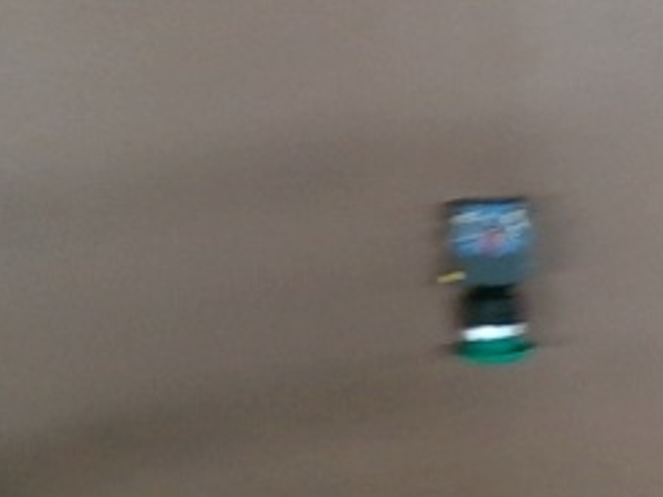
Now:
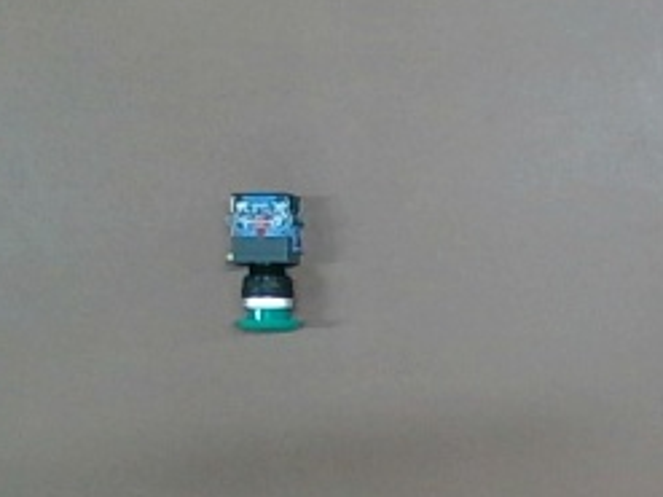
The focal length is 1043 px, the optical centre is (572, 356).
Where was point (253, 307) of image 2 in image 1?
[479, 338]
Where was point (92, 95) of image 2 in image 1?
[259, 78]
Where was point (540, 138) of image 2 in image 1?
out of view
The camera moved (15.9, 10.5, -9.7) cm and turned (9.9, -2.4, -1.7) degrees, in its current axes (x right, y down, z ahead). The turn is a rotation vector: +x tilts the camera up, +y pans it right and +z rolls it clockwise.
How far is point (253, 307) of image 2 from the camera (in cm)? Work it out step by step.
Same point in image 1: (479, 338)
Lens distortion: small
With the camera's turn undone = (479, 338) rotated by (-9.9, 2.4, 1.7) degrees = (520, 517)
Disparity in x = 520 - 253 = 267 px
Pixels from centre = 520 - 572 = -52 px
Depth = (focal length * move right - pixels from centre * move ahead) / disparity = (1043 * 15.9 - (-52) * (-9.7)) / 267 = (16583.7 - 504.4) / 267 = 16079.3 / 267 = 60.2 cm
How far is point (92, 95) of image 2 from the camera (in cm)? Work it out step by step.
Same point in image 1: (259, 78)
Lens distortion: small
With the camera's turn undone = (259, 78) rotated by (-9.9, 2.4, 1.7) degrees = (320, 258)
Disparity in x = 320 - 92 = 228 px
Pixels from centre = 320 - 572 = -252 px
Depth = (focal length * move right - pixels from centre * move ahead) / disparity = (1043 * 15.9 - (-252) * (-9.7)) / 228 = (16583.7 - 2444.4) / 228 = 14139.3 / 228 = 62.0 cm
